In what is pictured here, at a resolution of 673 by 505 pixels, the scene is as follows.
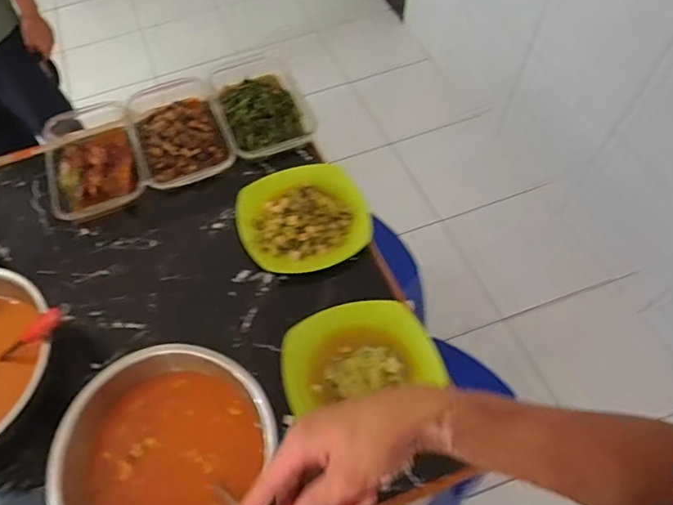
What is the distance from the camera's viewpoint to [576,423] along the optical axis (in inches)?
15.35

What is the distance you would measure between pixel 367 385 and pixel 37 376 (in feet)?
1.533

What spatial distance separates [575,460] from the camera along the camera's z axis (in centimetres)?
37.7

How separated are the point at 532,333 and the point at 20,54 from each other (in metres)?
1.701

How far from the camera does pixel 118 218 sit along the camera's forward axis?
97.0 cm

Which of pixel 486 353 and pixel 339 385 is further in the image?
pixel 486 353

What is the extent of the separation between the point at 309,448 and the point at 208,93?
91.1 cm

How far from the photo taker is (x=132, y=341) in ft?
2.602

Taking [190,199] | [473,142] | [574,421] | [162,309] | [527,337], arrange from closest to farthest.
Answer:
[574,421], [162,309], [190,199], [527,337], [473,142]

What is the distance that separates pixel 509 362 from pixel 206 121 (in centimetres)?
124.6

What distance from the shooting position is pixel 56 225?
36.59 inches

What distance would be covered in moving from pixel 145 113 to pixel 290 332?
62.2 centimetres

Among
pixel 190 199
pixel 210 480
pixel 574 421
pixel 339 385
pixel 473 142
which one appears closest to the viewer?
pixel 574 421

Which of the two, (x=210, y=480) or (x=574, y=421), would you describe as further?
(x=210, y=480)

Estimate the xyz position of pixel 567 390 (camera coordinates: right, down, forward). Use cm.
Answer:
(69.2, 41.9, 162.1)

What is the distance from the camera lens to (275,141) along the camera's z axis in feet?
3.307

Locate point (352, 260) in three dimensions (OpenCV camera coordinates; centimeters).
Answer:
(2.3, 1.3, 87.9)

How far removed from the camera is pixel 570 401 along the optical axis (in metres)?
1.613

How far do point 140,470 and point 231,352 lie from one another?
20.8cm

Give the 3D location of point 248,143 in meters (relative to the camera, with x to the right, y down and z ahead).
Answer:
(-0.186, -0.225, 1.009)

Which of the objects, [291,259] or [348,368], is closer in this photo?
[348,368]

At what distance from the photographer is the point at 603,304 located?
5.442 ft

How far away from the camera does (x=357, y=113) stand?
2.385 meters
